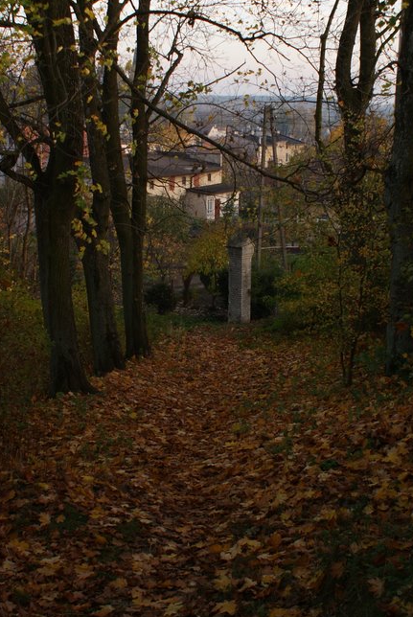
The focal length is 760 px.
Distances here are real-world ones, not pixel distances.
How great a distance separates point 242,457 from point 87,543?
9.85 ft

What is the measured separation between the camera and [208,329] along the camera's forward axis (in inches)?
1143

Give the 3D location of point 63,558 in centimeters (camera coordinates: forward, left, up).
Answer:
(651, 123, -215)

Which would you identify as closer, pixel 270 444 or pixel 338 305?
pixel 270 444

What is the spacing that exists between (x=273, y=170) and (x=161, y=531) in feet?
40.8

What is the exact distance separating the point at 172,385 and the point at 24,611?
9.88 meters

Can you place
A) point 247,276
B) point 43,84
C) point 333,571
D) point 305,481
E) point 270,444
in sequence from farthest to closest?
point 247,276 > point 43,84 > point 270,444 > point 305,481 > point 333,571

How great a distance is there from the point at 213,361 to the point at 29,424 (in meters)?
10.2

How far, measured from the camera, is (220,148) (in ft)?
40.0

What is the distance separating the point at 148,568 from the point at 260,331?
1846 cm

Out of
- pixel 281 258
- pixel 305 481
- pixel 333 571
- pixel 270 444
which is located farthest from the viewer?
pixel 281 258

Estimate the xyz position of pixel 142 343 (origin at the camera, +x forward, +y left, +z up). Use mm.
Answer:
(19167, 1622, -886)

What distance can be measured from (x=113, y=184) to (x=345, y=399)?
28.3 feet

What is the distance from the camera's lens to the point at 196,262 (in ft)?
112

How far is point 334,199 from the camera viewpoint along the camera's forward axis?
1278 cm

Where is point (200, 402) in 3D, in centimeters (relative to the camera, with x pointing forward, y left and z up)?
(1379, 10, -172)

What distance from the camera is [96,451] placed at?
9301 millimetres

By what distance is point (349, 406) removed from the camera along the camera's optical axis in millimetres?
10147

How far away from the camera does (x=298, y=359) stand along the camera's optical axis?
56.8 feet

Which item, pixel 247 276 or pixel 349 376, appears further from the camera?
pixel 247 276

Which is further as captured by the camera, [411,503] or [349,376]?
[349,376]

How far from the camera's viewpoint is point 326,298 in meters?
14.2

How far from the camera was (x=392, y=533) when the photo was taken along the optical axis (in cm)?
562
